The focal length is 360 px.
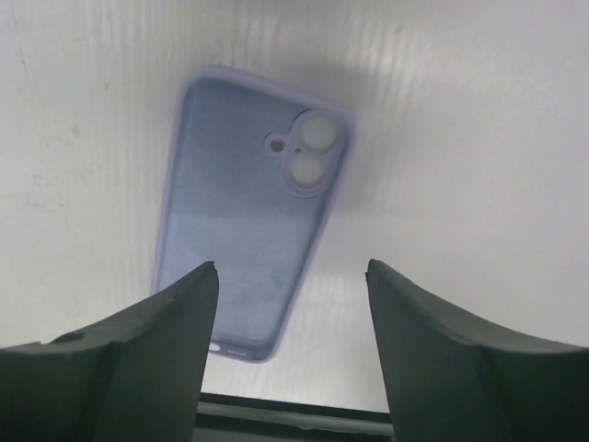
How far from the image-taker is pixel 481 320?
86 millimetres

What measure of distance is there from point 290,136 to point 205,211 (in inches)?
2.22

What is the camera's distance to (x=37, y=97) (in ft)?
0.51

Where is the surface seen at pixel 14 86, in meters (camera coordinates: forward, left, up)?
(0.152, 0.120, 0.060)

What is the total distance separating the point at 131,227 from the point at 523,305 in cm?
21.8

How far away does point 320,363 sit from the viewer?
22.7 centimetres

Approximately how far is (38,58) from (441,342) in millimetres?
181

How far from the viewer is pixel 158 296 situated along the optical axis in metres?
0.10

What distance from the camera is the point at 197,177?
170 millimetres

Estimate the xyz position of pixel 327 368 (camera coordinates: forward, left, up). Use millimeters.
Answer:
(229, -20, -91)

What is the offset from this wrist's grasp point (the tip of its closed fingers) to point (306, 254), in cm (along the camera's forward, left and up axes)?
(3.9, -0.7, 0.3)

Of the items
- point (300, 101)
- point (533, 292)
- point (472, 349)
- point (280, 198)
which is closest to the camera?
point (472, 349)

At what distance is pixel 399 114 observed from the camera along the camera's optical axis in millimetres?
154

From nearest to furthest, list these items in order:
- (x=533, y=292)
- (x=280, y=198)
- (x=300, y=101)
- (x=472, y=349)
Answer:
1. (x=472, y=349)
2. (x=300, y=101)
3. (x=280, y=198)
4. (x=533, y=292)

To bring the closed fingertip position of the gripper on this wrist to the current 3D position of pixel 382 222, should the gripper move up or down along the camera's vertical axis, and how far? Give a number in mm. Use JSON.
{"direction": "up", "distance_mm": 19}

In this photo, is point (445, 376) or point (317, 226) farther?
point (317, 226)

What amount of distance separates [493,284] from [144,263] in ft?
0.62

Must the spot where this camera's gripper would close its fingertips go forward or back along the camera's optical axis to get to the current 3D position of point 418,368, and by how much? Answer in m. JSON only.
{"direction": "back", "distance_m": 0.062}

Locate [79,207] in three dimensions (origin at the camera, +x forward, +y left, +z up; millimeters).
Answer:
(179, 109, 9)

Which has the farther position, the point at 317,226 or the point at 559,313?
the point at 559,313

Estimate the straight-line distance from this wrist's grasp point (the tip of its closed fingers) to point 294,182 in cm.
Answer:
4.3

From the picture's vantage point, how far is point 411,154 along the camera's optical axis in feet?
0.53

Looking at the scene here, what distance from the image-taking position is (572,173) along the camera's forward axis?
0.536 ft

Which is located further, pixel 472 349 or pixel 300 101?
pixel 300 101

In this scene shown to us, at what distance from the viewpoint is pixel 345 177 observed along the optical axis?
0.17m

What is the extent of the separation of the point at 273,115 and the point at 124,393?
120 millimetres

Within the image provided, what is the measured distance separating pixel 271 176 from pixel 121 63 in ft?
0.26
